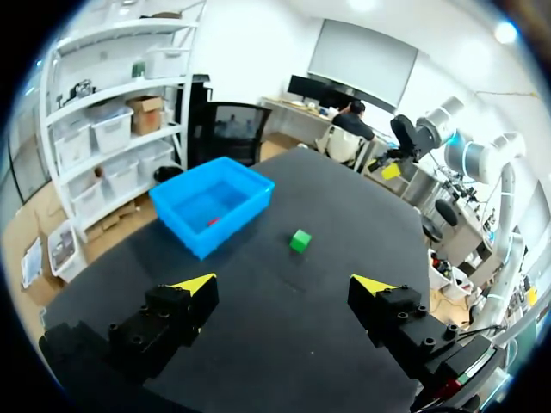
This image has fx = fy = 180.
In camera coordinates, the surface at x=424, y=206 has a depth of 222.0 centimetres.
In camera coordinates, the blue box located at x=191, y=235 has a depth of 25.0 centimetres.
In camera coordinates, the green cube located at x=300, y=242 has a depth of 35.7 centimetres.
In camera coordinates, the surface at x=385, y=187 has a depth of 282.2 centimetres.
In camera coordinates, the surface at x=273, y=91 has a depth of 255.7 centimetres.
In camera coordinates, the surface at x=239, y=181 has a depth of 45.3 centimetres.
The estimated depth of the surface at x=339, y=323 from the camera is 26.4 centimetres.
